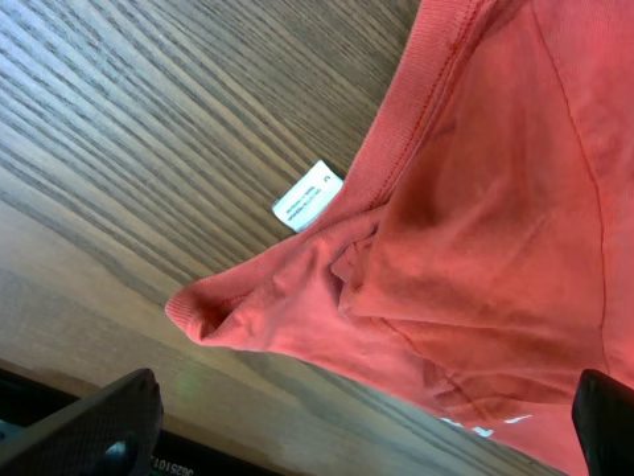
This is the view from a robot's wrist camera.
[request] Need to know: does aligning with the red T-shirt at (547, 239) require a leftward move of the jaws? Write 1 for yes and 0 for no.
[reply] 0
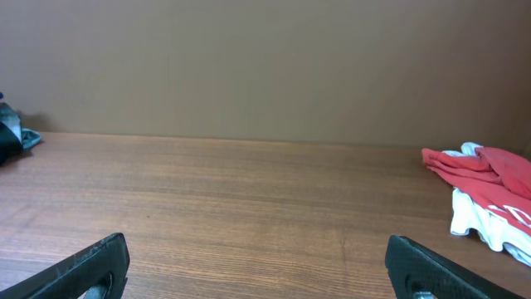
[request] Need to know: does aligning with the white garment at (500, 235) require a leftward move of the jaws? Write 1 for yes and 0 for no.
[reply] 0
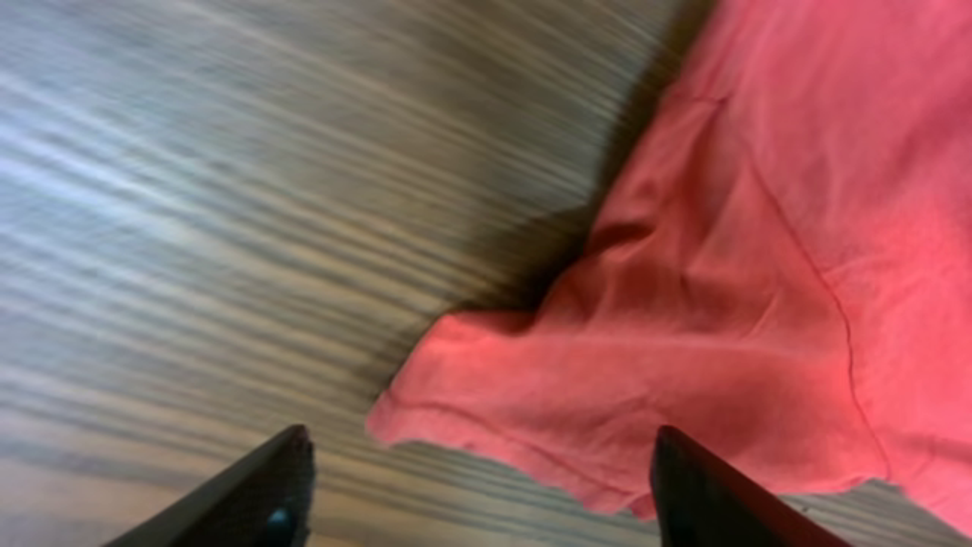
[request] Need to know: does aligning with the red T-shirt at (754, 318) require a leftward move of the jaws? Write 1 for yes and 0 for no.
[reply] 0
